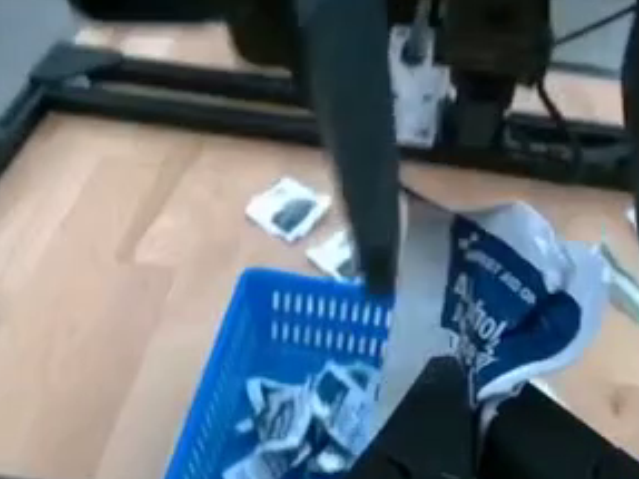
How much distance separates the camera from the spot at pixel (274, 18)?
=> ~14.0 cm
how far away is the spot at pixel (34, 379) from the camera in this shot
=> ~44.9 cm
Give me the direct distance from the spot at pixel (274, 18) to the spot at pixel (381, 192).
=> ~6.4 cm
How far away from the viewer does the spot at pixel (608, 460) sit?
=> ~6.8 cm
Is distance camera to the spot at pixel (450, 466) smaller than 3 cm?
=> no
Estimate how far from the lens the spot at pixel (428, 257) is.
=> ~11.0 cm
